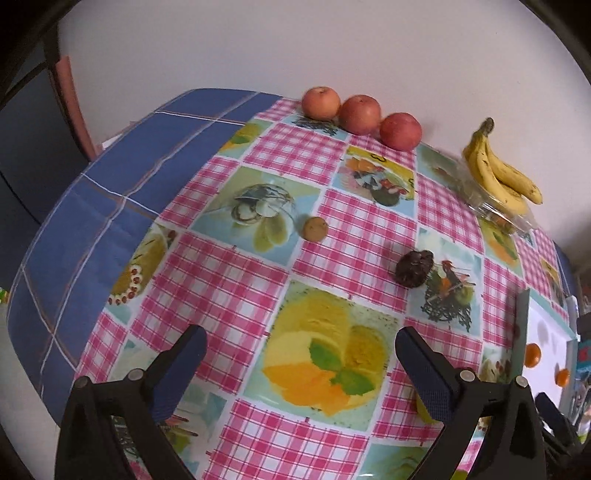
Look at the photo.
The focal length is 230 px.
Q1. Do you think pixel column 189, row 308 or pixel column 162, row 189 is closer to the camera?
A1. Pixel column 189, row 308.

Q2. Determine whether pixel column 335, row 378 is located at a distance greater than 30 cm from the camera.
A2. No

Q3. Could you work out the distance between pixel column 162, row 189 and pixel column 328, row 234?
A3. It comes to 22.3 cm.

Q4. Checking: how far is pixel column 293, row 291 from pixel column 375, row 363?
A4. Straight line: 10.1 cm.

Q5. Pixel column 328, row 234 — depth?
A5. Maybe 24.0 cm.

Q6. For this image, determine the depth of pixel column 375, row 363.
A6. 18.1 cm, roughly.

